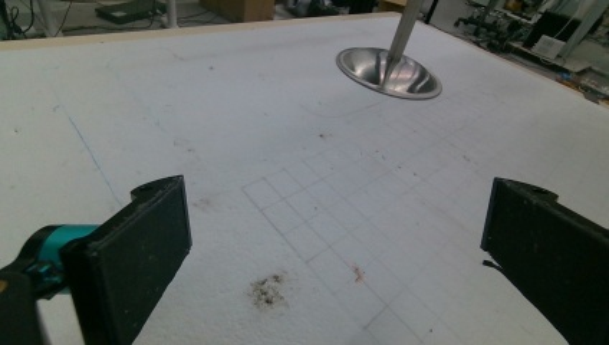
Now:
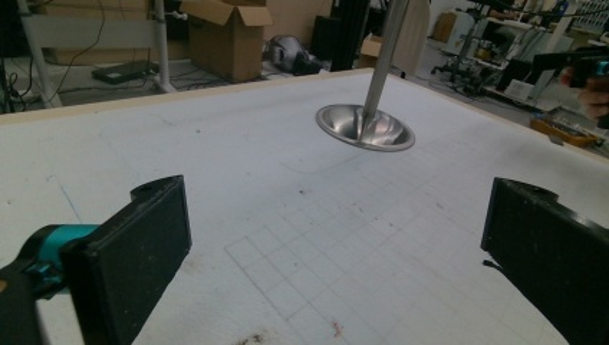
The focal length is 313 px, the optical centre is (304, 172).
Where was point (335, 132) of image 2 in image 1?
[356, 76]
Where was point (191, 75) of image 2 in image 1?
[200, 17]
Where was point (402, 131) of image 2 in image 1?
[428, 79]
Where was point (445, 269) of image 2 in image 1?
[471, 222]
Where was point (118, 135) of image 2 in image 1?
[127, 68]
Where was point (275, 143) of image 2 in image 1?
[293, 84]
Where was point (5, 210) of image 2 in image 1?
[12, 138]
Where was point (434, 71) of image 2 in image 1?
[458, 23]
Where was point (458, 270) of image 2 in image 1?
hidden
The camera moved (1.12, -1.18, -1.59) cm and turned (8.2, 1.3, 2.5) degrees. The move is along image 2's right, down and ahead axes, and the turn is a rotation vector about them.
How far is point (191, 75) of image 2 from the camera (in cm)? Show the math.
Same point in image 1: (200, 17)
Lens distortion: small
With the camera's turn undone = (200, 17) rotated by (-8.2, -1.3, -2.5) degrees = (193, 73)
Shift in x = 193 - 191 = 2 px, too small to triangulate
Estimated depth ~ 217.7 cm
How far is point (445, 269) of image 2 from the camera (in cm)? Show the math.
Same point in image 1: (471, 222)
Lens distortion: small
With the camera's turn undone = (471, 222) rotated by (-8.2, -1.3, -2.5) degrees = (470, 261)
Shift in x = 470 - 445 = 25 px
Pixels from centre = 470 - 304 = 166 px
Depth = (focal length * move right - pixels from centre * move ahead) / shift = (313 * 1.12 - 166 * (-1.59)) / 25 = (350.56 - (-263.94)) / 25 = 614.5 / 25 = 24.6 cm
